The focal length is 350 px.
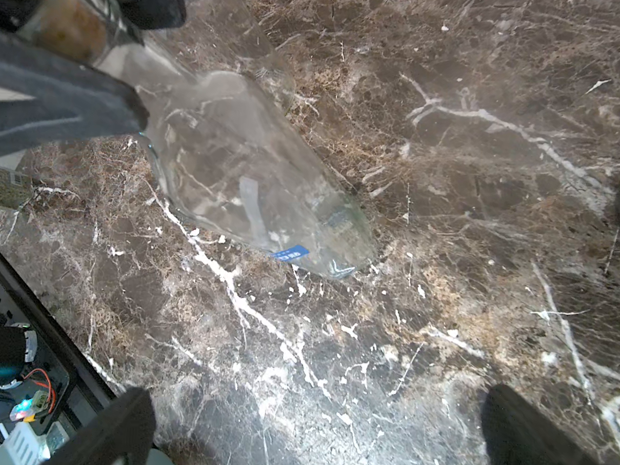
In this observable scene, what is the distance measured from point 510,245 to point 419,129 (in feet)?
0.394

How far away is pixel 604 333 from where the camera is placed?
0.228 meters

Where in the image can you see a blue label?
(290,253)

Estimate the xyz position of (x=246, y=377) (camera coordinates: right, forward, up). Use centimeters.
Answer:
(-5.8, 32.6, -12.2)

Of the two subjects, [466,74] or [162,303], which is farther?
[162,303]

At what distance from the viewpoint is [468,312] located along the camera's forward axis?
0.861 feet

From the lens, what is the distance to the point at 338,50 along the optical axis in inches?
14.23

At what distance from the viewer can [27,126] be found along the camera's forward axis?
0.316ft

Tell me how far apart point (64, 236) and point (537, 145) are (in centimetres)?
56.1

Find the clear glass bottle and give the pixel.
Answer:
(243, 158)

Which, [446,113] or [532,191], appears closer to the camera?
[532,191]

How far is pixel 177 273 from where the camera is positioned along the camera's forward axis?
38.4 cm

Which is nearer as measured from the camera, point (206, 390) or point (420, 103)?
point (420, 103)

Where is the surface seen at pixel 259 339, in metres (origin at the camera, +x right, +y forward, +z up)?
(-0.046, 0.328, -0.092)

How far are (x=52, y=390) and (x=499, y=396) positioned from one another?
1.547 feet

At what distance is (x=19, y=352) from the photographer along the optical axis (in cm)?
41.8

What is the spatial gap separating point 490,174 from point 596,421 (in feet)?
0.554

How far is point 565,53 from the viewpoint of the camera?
0.886 feet

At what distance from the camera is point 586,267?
239mm
